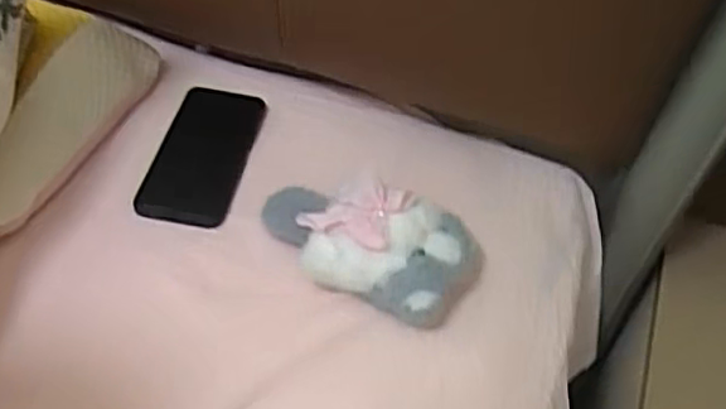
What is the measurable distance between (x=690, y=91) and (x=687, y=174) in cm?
7.6

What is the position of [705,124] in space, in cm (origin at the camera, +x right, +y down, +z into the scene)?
(28.3, -6.6, 62.9)

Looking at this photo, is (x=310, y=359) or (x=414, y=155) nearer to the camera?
(x=310, y=359)

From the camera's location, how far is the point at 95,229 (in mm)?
646

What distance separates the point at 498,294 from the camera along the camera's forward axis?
2.034 ft

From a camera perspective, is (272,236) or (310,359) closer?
(310,359)

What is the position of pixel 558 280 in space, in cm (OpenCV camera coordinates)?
(16.6, 6.4, 64.1)

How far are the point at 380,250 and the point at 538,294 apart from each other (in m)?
0.144

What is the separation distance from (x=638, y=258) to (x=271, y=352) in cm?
37.6

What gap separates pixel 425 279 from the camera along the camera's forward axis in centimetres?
58.1

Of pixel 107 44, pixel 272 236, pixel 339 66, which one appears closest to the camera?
pixel 272 236

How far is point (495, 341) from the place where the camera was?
0.595 meters

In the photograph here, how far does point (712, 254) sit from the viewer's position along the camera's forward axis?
0.773 metres

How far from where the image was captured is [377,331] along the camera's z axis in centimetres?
59.1

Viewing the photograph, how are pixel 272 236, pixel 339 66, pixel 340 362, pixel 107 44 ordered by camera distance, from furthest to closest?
pixel 339 66, pixel 107 44, pixel 272 236, pixel 340 362

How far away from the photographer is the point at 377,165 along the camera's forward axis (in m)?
0.721

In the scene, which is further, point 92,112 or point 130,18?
point 130,18

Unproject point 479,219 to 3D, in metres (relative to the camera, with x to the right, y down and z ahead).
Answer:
(0.103, 0.013, 0.670)

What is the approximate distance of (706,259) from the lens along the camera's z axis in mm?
775

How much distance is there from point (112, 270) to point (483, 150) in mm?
365

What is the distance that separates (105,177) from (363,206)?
0.243m

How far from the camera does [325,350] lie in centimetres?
58.0

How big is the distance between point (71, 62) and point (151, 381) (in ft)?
1.009
